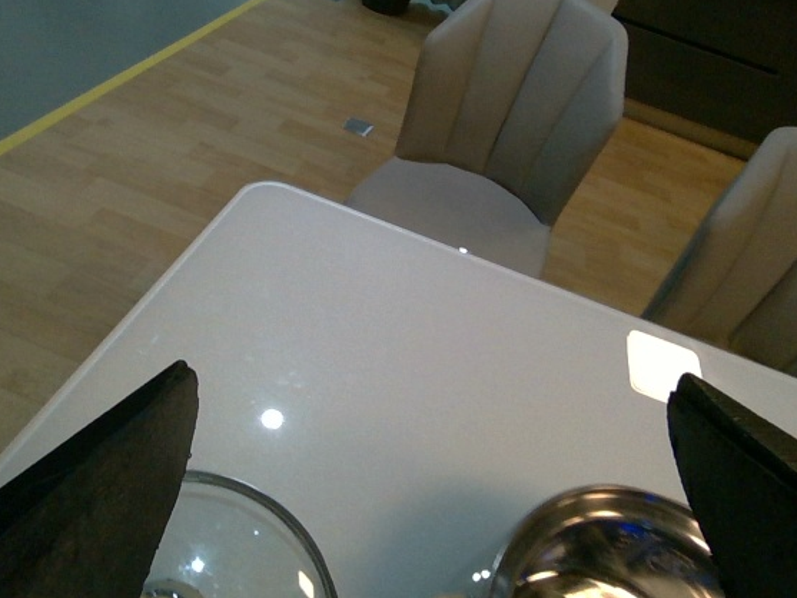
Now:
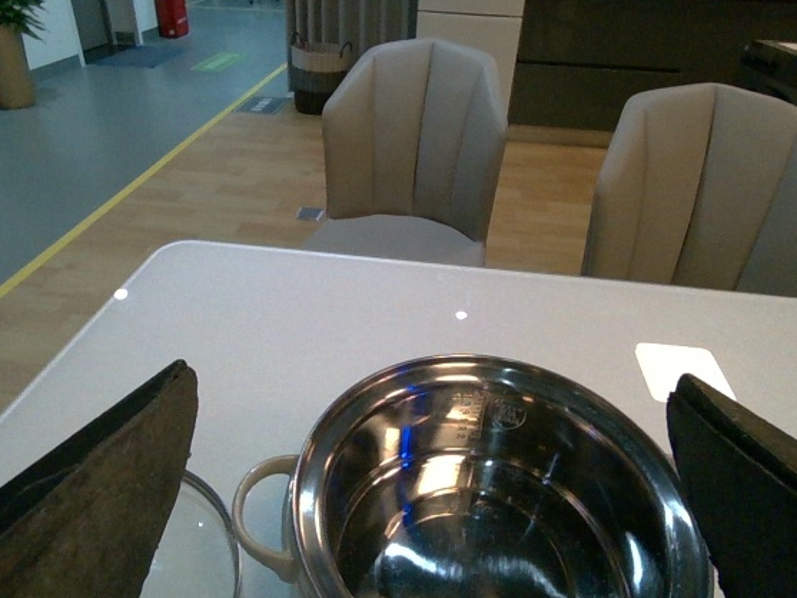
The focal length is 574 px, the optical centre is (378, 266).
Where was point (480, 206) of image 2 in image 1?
[560, 190]
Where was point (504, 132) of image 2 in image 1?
[613, 120]
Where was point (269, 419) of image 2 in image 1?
[367, 446]
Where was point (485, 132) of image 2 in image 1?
[593, 113]
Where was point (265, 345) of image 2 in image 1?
[362, 344]
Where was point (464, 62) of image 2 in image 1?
[592, 28]
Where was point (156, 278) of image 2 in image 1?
[245, 225]
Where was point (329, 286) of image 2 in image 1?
[431, 283]
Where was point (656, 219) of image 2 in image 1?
[749, 265]
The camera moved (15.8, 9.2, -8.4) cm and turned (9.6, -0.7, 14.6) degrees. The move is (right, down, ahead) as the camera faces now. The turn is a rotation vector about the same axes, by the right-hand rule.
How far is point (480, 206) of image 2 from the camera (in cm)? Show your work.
Match in image 1: (560, 190)
Lens distortion: small
Corrected for the turn = (560, 190) rotated by (-9.6, 0.7, -14.6) degrees = (552, 242)
Shift in x = 552 - 480 = 72 px
Pixels from centre = 552 - 378 = 174 px
Depth = (focal length × move right - pixels from centre × move ahead) / shift = (574 × 15.8 - 174 × (-8.4)) / 72 = (9069.2 - (-1461.6)) / 72 = 10530.8 / 72 = 146.3 cm
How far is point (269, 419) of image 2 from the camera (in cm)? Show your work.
Match in image 1: (367, 446)
Lens distortion: small
Corrected for the turn = (367, 446) rotated by (-9.6, 0.7, -14.6) degrees = (435, 553)
Shift in x = 435 - 269 = 166 px
Pixels from centre = 435 - 378 = 57 px
Depth = (focal length × move right - pixels from centre × move ahead) / shift = (574 × 15.8 - 57 × (-8.4)) / 166 = (9069.2 - (-478.8)) / 166 = 9548 / 166 = 57.5 cm
